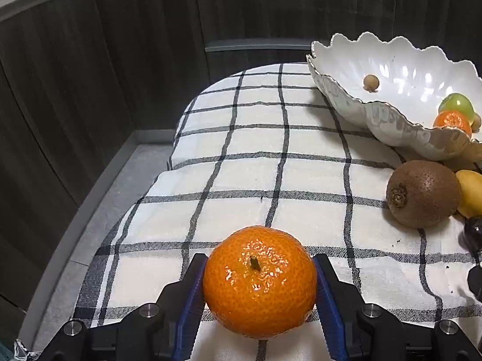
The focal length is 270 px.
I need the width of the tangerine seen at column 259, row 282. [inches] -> 1.7 in
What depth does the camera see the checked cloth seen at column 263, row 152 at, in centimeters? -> 26.5 cm
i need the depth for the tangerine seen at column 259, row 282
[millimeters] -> 90 mm
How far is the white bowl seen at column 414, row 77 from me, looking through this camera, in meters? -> 0.353 m
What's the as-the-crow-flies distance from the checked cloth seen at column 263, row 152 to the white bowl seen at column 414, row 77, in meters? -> 0.299 m
